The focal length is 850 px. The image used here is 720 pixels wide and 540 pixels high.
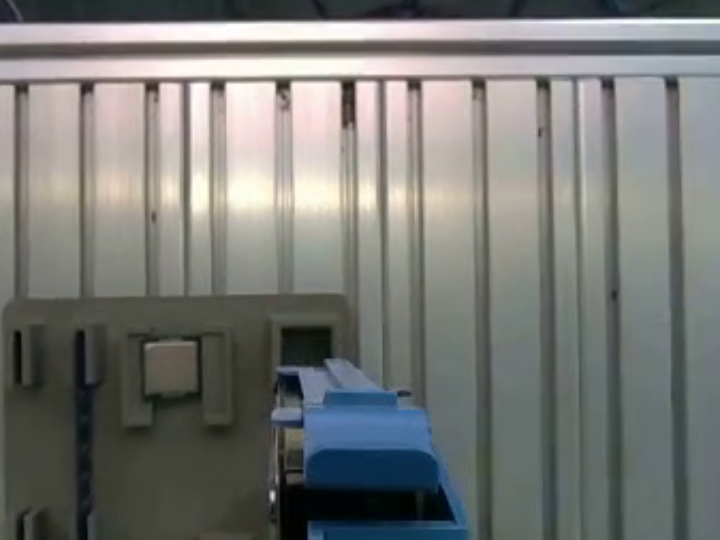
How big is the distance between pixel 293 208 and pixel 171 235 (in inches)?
2.99

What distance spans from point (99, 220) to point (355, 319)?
167 millimetres

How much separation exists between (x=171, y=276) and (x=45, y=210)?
8.7 centimetres

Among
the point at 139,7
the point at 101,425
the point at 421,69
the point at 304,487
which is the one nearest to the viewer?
the point at 304,487

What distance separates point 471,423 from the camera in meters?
0.52

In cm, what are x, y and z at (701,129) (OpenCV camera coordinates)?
(21.0, -8.7, 54.2)

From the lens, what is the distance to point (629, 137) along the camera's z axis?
0.54 m

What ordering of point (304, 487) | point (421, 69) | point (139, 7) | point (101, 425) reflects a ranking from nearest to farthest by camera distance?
point (304, 487), point (101, 425), point (421, 69), point (139, 7)

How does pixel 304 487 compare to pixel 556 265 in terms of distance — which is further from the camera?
pixel 556 265

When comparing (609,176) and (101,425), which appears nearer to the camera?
(101,425)

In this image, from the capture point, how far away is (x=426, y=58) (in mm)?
527

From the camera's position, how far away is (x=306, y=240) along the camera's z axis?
0.52 meters

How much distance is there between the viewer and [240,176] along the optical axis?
515 millimetres

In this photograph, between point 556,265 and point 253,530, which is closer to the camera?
point 253,530

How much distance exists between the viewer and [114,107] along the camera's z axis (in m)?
0.51

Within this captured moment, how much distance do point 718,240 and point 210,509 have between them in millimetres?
351

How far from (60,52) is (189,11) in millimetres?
884

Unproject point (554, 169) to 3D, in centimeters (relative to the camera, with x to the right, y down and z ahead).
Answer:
(11.8, -6.1, 53.3)

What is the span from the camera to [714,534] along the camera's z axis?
532 millimetres

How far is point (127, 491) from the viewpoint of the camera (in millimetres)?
490

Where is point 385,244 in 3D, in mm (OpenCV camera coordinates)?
(15, -15, 522)

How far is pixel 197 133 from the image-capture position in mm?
514

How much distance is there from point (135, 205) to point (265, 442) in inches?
6.43
